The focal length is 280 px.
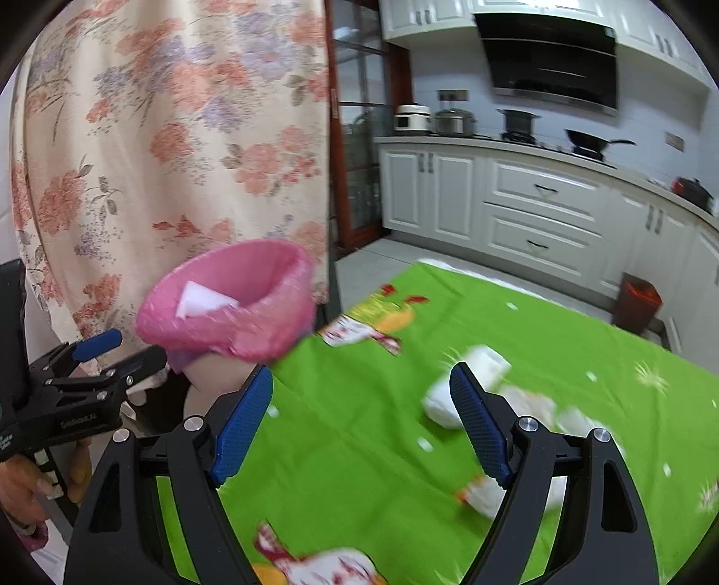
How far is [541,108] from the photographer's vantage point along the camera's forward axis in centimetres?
123.5

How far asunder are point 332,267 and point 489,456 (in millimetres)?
705

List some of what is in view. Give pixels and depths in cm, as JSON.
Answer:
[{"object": "green cloth", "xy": [359, 428], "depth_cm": 22.0}]

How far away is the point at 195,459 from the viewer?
0.056 metres

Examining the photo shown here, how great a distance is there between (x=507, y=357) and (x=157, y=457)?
0.306 m

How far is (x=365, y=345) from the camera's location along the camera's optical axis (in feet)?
1.007

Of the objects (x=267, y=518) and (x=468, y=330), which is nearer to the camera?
(x=267, y=518)

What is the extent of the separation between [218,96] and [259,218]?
0.276 meters

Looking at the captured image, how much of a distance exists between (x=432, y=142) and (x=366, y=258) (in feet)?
2.936

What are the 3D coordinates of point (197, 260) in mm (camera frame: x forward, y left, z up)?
(394, 269, 61)

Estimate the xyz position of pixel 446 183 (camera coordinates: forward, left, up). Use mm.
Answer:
(1539, -525, 698)

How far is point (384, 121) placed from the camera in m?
1.930

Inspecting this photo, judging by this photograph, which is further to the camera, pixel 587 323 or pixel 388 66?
pixel 388 66

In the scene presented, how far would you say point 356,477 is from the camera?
0.596 ft

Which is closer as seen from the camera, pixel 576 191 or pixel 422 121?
pixel 576 191

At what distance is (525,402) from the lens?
18.7cm

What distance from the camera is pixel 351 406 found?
0.788ft

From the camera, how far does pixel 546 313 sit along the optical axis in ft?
1.031
